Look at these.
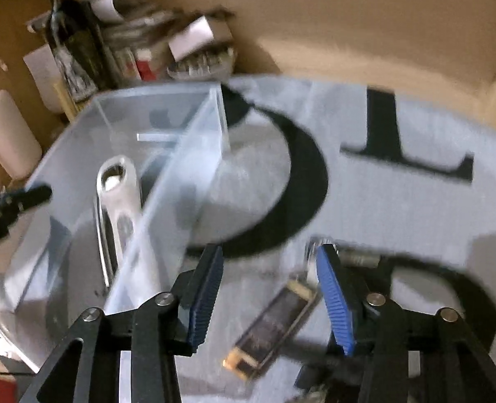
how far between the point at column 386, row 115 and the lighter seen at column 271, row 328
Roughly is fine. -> The segment joining the point at column 386, row 115 and the lighter seen at column 271, row 328 has a length of 28 cm.
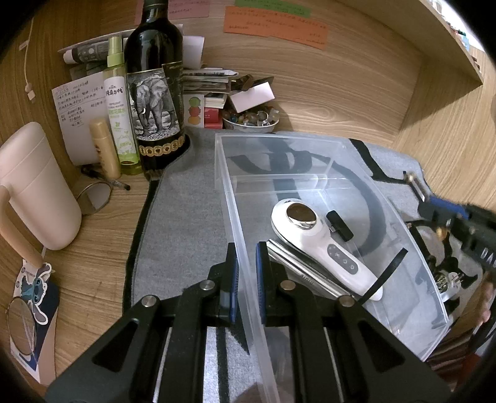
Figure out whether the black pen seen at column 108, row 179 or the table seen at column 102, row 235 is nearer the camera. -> The nearer to the camera, of the table seen at column 102, row 235 and the black pen seen at column 108, row 179, is the table.
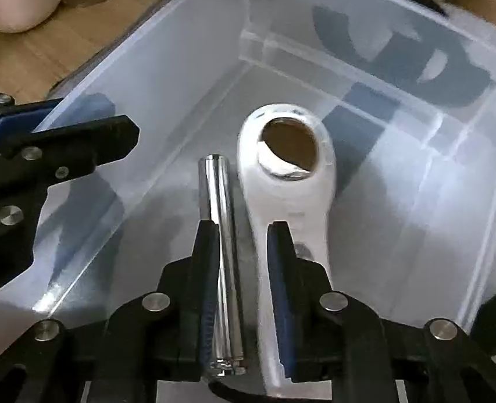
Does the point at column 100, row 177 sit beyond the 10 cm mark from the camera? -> yep
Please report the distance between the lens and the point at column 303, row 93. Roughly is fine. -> Along the camera's viewing axis, the point at column 303, row 93 is 21 cm out.
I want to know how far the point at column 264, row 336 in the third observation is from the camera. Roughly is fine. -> Seen from the camera, the point at column 264, row 336 in the third observation lies at a depth of 14 cm.
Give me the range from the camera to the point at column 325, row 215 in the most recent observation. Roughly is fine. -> The point at column 325, row 215 in the most recent observation has a depth from the camera of 15 cm.
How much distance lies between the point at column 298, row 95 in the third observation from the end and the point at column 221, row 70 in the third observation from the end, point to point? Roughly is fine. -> In the real scene, the point at column 298, row 95 in the third observation from the end and the point at column 221, row 70 in the third observation from the end are separated by 11 cm, point to point.
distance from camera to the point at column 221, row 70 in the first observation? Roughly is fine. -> The point at column 221, row 70 in the first observation appears at a camera distance of 32 cm.
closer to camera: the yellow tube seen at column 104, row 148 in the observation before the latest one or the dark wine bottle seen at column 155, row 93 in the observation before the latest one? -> Of the yellow tube seen at column 104, row 148 in the observation before the latest one and the dark wine bottle seen at column 155, row 93 in the observation before the latest one, the shallower in depth is the dark wine bottle.
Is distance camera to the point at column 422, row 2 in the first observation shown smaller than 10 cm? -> nope
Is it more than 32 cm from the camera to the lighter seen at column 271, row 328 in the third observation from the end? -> nope
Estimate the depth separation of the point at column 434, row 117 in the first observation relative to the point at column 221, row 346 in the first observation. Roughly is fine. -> The additional distance from the camera to the point at column 434, row 117 in the first observation, beyond the point at column 221, row 346 in the first observation, is 10 cm.
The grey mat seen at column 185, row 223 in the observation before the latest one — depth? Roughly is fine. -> The camera depth at the grey mat seen at column 185, row 223 in the observation before the latest one is 20 cm.
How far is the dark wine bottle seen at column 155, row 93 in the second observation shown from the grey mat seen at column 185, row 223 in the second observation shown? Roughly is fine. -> The vector from the dark wine bottle seen at column 155, row 93 in the second observation shown to the grey mat seen at column 185, row 223 in the second observation shown has a length of 15 cm.
